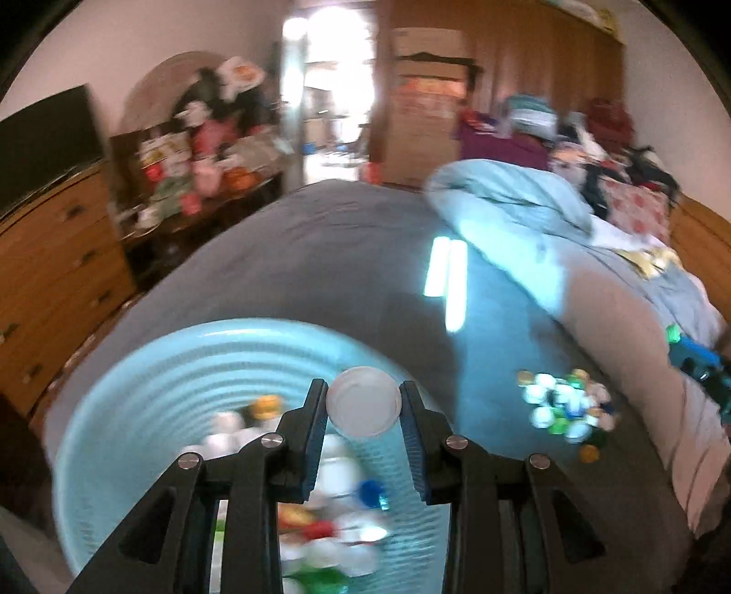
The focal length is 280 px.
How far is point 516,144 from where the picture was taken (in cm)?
119.1

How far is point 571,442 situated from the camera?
0.29 m

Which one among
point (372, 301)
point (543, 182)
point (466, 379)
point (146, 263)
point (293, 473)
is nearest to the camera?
point (293, 473)

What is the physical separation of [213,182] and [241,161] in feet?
0.68

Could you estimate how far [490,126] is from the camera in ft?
3.99

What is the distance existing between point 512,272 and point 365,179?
4.414ft

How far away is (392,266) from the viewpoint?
0.62m

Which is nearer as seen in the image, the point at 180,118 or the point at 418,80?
the point at 180,118

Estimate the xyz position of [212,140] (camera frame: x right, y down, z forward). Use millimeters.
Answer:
(-841, -997, 1199)

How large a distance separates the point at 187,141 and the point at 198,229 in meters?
0.54

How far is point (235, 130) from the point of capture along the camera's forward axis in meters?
1.33

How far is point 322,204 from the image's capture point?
2.985 feet

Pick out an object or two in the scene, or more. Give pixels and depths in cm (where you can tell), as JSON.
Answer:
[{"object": "white bottle cap", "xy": [364, 408], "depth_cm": 11.1}, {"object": "rolled blue-grey duvet", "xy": [548, 256], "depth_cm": 56.9}, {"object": "wooden dresser", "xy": [50, 283]}, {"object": "light blue ribbed basin", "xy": [151, 393], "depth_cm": 23.1}, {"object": "open doorway", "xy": [334, 105], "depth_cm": 325.7}, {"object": "cluttered shelf", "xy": [197, 174], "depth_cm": 117.6}]

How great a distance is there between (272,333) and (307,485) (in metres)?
0.23

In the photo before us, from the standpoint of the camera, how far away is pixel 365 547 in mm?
181

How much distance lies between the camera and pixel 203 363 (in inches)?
10.57

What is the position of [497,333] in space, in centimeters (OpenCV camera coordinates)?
(25.4, 3.4, 47.8)

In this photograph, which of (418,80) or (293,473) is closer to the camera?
(293,473)
